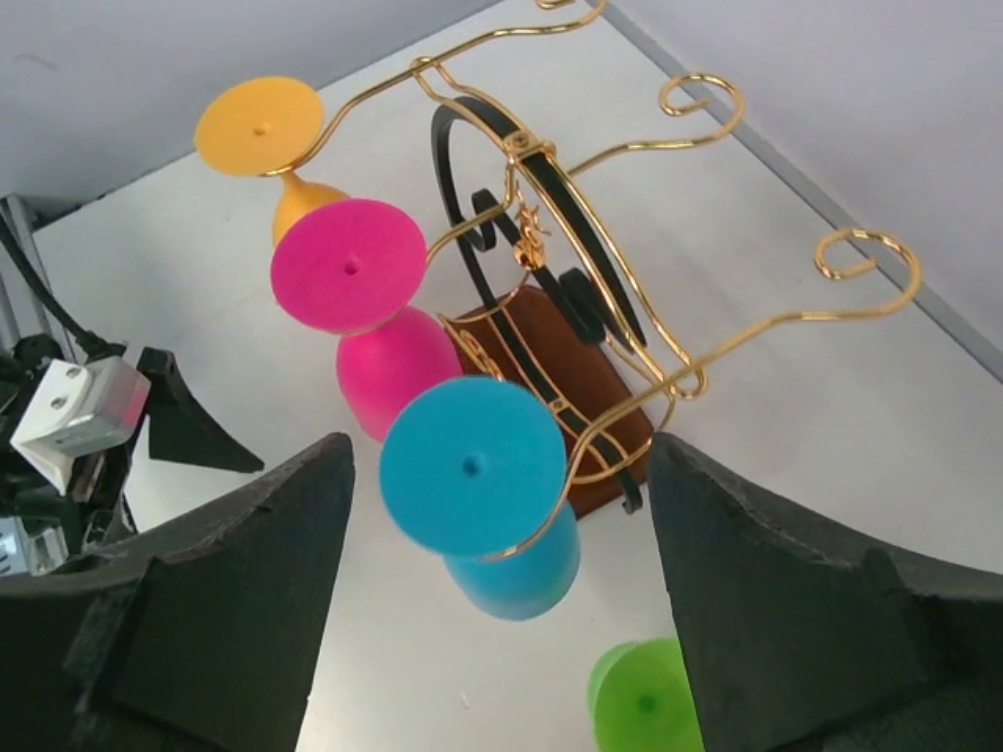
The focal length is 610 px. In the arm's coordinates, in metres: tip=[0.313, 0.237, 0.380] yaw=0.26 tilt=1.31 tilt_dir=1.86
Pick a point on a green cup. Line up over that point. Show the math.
Green cup: pixel (643, 708)
Spot straight below the gripper: (521, 517)
Gap right in the image ≈ 0.056 m
Gap up in the image ≈ -0.076 m
Image right, in the arm's axes = (cos(yaw), sin(yaw)) = (cos(0.26), sin(0.26)) = (0.966, 0.257)
Image up, in the arm's axes = (-sin(yaw), cos(yaw)) = (-0.257, 0.966)
Move = gap right · image right + gap up · image up = 0.056 · (0.966, 0.257) + (-0.076) · (-0.257, 0.966) = (0.074, -0.059) m
Goal = tip + move = (0.313, 0.237) + (0.074, -0.059) = (0.387, 0.178) m
Length of the move = √(0.074² + (-0.059)²) = 0.095 m
Lined up before the move (within 0.02 m)? 0.095 ≥ 0.02, so no
